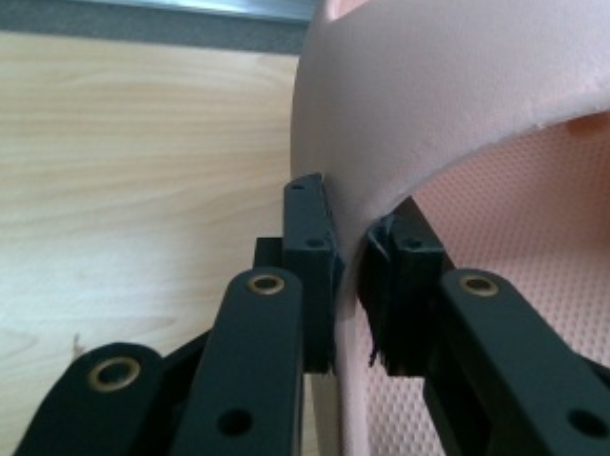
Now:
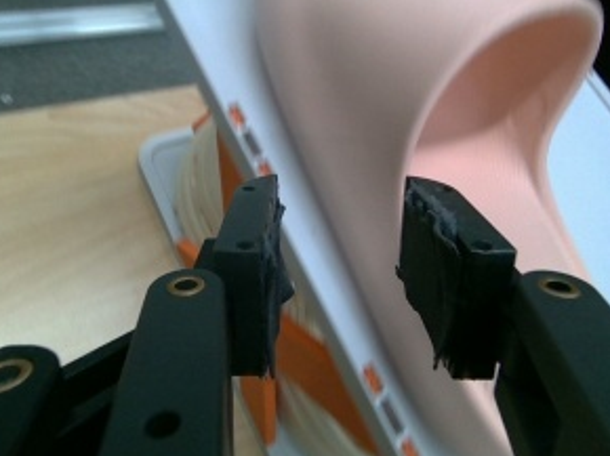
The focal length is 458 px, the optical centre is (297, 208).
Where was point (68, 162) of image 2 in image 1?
[269, 105]
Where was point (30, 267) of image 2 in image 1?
[228, 191]
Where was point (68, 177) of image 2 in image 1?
[267, 118]
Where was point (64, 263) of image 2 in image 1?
[256, 195]
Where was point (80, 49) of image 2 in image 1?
[205, 23]
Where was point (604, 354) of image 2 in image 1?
on the gripper
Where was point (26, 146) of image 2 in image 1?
[236, 82]
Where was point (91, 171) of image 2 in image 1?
[287, 118]
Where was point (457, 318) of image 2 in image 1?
on the gripper
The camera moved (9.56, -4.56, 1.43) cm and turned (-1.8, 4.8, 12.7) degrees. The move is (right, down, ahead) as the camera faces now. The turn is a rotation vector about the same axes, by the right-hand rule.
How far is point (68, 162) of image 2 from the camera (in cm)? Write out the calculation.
Same point in image 1: (269, 105)
Lens distortion: small
Corrected for the turn = (269, 105) rotated by (1.8, -4.8, -12.7) degrees = (206, 102)
Shift in x = 206 - 68 = 138 px
Pixels from centre = 206 - 297 = -91 px
Depth = (focal length * move right - pixels from centre * move ahead) / shift = (458 * 9.56 - (-91) * 1.43) / 138 = (4378.48 - (-130.13)) / 138 = 4508.61 / 138 = 32.7 cm
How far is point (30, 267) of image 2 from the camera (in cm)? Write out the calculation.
Same point in image 1: (228, 191)
Lens distortion: small
Corrected for the turn = (228, 191) rotated by (1.8, -4.8, -12.7) degrees = (185, 196)
Shift in x = 185 - 30 = 155 px
Pixels from centre = 185 - 297 = -112 px
Depth = (focal length * move right - pixels from centre * move ahead) / shift = (458 * 9.56 - (-112) * 1.43) / 155 = (4378.48 - (-160.16)) / 155 = 4538.64 / 155 = 29.3 cm
